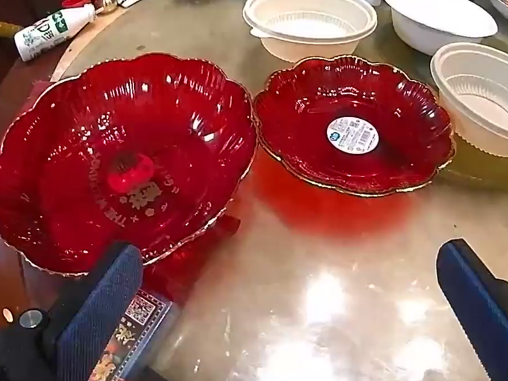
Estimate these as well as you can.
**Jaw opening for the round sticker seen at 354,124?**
0.044 meters

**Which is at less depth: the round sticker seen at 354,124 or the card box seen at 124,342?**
The card box

